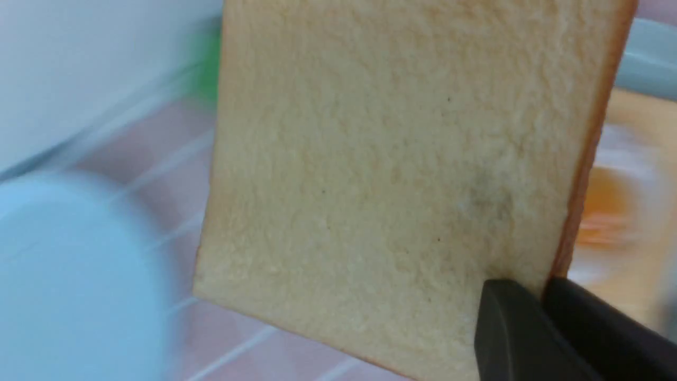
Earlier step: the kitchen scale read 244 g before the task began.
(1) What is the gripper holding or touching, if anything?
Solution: It appears to be holding a pale, flat slice that looks like bread.
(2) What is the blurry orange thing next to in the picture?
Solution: It is next to the right edge of the pale slice.
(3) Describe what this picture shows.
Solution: A close-up of a pale, flat slice that looks like bread at dark gripper fingers, with a blurry background that includes a round pale object on the left and something orange on the right.
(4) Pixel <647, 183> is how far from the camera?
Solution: 23.8 cm
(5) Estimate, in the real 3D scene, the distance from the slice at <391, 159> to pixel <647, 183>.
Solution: 18.4 cm
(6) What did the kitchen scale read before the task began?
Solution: 244 g
